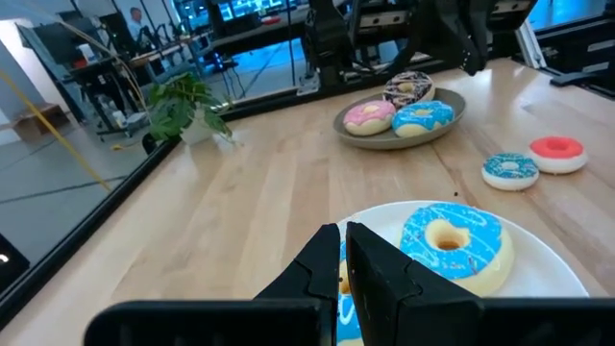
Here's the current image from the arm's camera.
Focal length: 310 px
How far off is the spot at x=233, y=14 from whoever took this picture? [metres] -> 1.11 metres.
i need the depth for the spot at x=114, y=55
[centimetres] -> 347 centimetres.
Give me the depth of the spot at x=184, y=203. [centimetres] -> 46 centimetres.
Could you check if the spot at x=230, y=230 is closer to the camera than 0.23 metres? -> No.
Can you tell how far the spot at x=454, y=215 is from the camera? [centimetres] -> 25 centimetres.
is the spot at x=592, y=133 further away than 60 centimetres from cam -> No.
